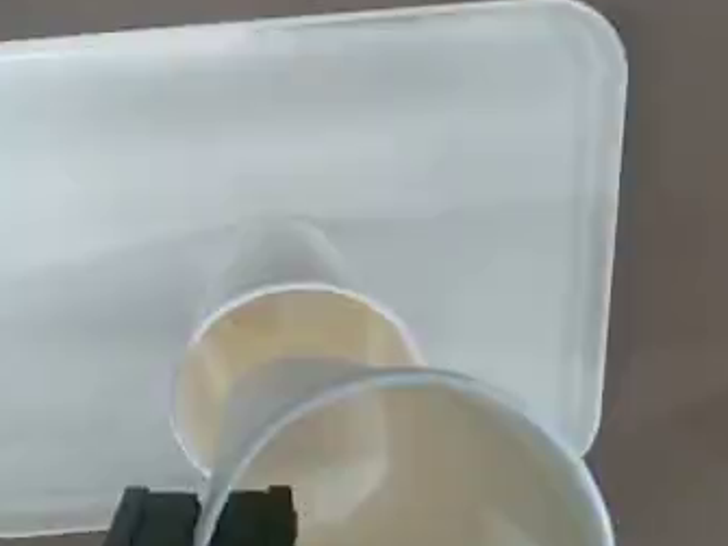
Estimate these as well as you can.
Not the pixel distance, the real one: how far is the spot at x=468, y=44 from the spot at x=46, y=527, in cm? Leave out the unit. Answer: 28.3
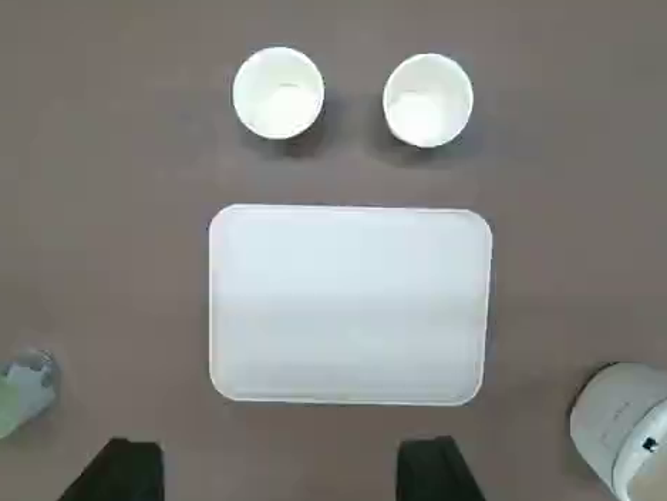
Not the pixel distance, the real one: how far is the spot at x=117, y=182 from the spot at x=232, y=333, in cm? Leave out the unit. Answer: 20.8
